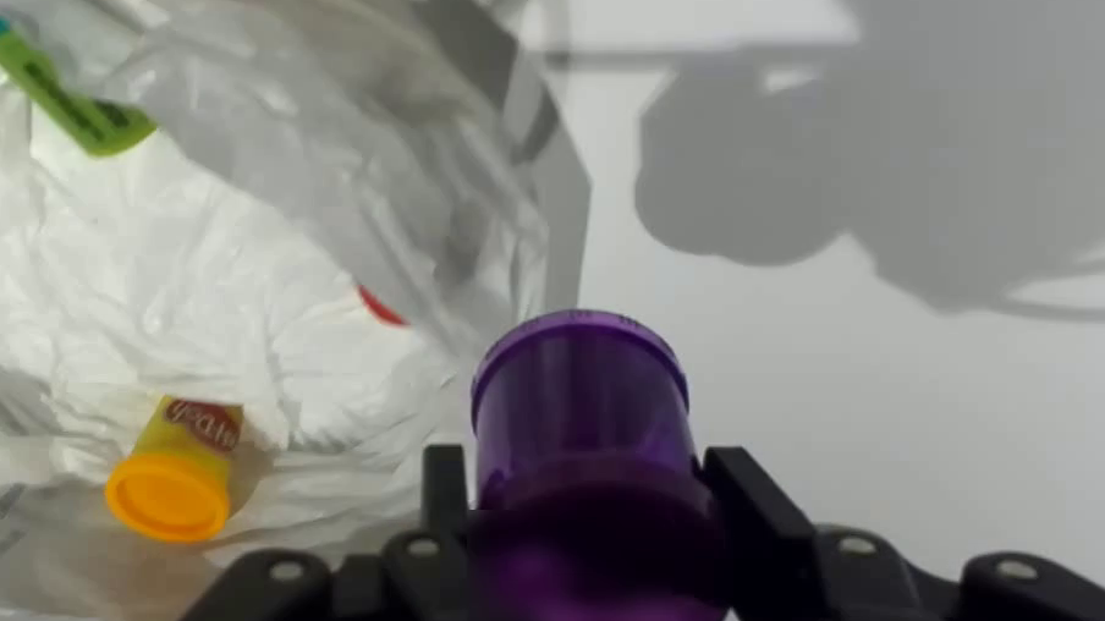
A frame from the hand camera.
[request] Before I do anything, I need to know how wide the orange lid seen at (168, 499) is. Measure in cm. Just the number.
[reply] 5.1
[request] Which has the larger distance to the camera, the orange lid seen at (168, 499) or the purple translucent container?
[reply] orange lid
